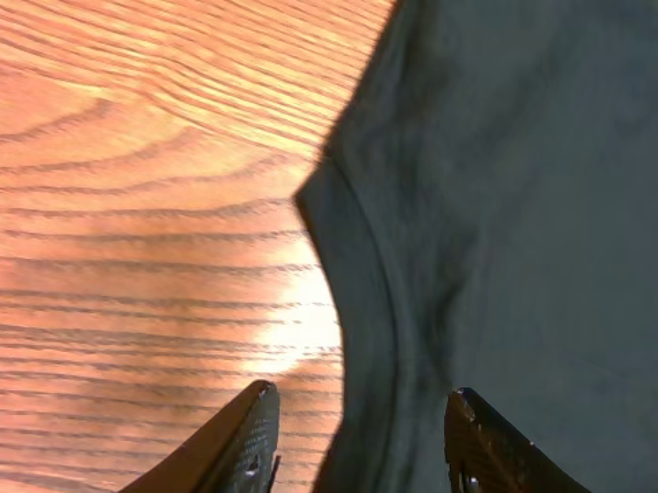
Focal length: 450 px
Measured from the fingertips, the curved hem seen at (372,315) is 0.07 metres away.
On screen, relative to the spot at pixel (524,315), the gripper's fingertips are lower.
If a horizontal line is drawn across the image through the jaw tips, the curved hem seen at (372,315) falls above it.
